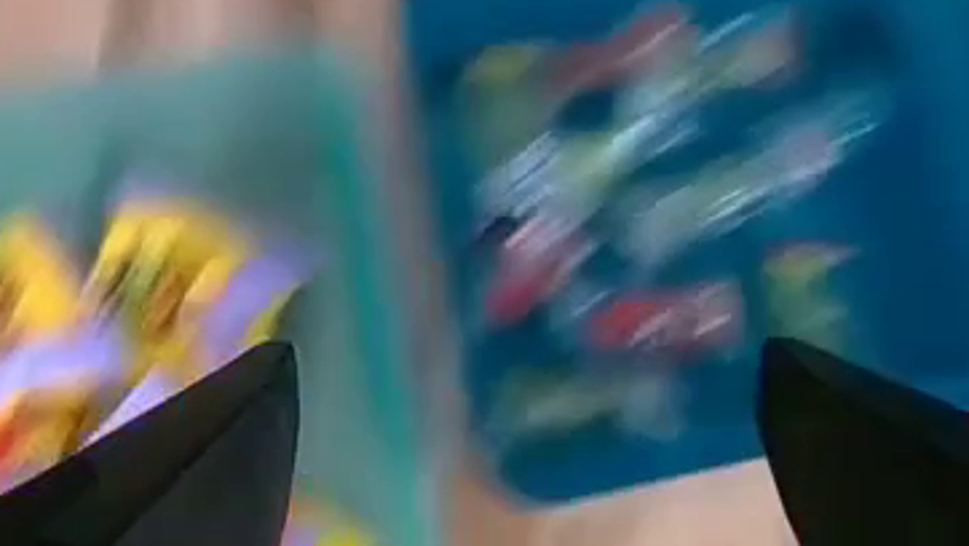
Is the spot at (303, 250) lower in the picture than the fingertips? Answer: no
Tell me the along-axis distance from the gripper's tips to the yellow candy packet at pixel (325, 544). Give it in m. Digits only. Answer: 0.144
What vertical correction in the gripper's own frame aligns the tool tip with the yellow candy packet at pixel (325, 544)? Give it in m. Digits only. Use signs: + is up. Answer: -0.150
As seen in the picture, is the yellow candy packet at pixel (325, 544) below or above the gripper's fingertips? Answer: below
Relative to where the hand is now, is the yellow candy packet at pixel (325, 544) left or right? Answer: left
